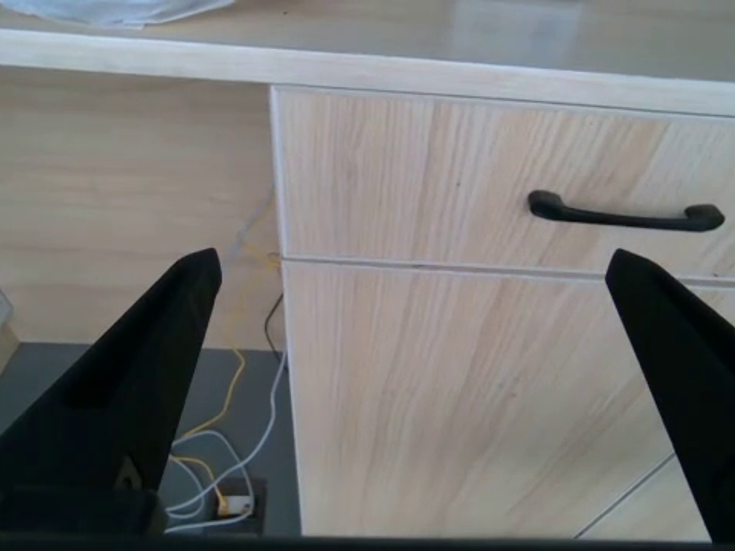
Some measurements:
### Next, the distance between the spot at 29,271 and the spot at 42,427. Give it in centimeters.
115.7

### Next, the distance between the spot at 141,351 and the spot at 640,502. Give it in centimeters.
79.7

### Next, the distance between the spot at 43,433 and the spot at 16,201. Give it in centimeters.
102.6

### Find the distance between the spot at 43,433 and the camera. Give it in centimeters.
7.2

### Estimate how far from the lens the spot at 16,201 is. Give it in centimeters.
90.5

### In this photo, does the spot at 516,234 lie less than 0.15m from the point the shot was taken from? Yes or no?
No.

